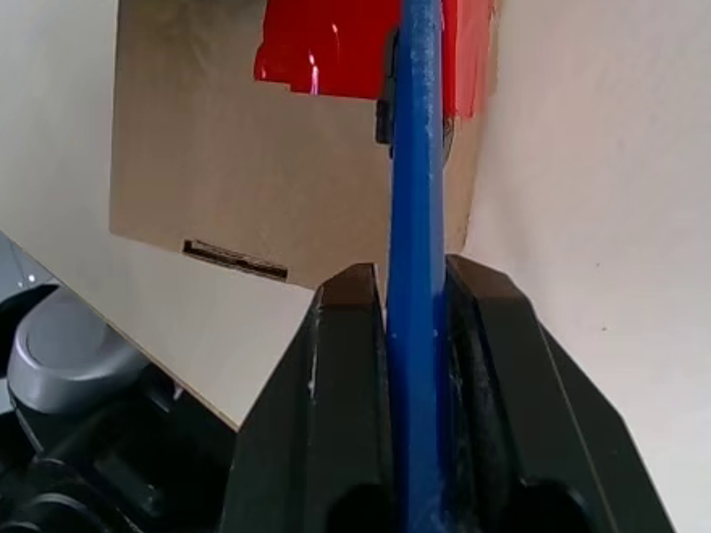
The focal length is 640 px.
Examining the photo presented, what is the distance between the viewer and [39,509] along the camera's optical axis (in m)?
0.360

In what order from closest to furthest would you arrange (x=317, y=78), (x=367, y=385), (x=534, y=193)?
(x=367, y=385), (x=317, y=78), (x=534, y=193)

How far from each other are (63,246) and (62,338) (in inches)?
6.08

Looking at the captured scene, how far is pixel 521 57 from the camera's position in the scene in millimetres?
194

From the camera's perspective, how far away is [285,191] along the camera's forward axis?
0.156 meters

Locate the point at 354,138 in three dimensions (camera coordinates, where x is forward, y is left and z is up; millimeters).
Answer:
(146, 0, 30)

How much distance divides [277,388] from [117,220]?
5.10 inches

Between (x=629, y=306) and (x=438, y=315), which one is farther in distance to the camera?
(x=629, y=306)

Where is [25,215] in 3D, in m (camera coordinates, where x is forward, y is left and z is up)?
(0.306, 0.157, 0.025)

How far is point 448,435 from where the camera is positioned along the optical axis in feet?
0.222

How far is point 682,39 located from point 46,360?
0.409 meters

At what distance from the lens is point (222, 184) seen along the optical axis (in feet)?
0.538

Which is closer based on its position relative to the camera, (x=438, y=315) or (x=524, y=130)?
(x=438, y=315)

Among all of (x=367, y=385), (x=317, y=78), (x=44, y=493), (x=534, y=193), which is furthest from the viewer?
(x=44, y=493)

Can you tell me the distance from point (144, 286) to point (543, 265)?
172mm

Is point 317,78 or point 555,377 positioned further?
point 317,78

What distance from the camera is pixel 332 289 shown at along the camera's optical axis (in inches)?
3.19

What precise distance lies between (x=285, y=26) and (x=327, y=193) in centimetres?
4.0

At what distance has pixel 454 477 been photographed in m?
0.065

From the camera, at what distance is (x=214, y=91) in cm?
15.9

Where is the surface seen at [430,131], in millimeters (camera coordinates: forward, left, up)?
(88, -10, 19)

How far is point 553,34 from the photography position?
19.0 cm
